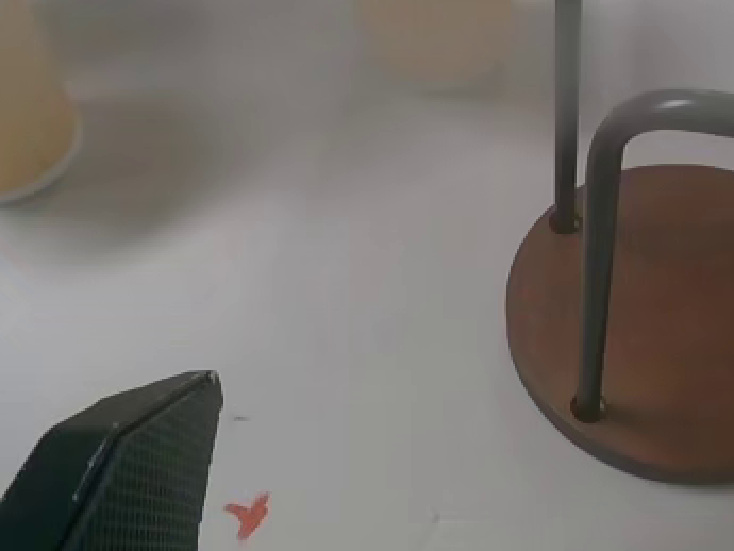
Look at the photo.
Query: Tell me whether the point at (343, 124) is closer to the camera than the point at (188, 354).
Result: no
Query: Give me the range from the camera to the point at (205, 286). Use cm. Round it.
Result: 28 centimetres
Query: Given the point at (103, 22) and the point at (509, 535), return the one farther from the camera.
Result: the point at (103, 22)
